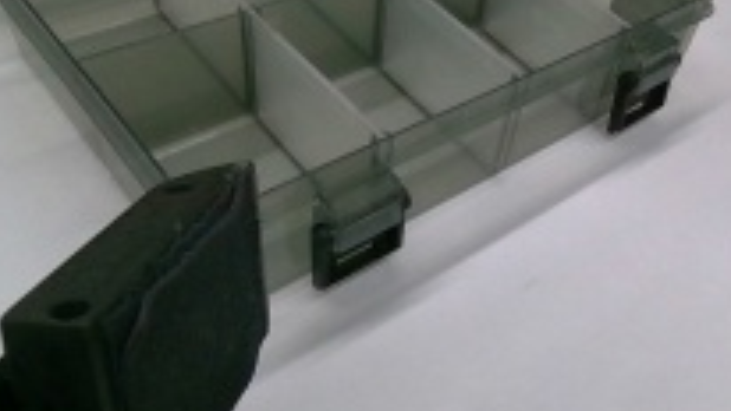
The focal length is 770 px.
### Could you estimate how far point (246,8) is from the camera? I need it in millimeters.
Around 225 millimeters.

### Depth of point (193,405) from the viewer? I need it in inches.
3.3 inches from the camera.

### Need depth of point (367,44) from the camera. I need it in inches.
I'd estimate 10.4 inches.

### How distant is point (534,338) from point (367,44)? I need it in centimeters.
I'd say 11.6 centimeters.

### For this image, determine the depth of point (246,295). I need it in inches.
The camera is 3.9 inches from point (246,295).

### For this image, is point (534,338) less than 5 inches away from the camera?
no

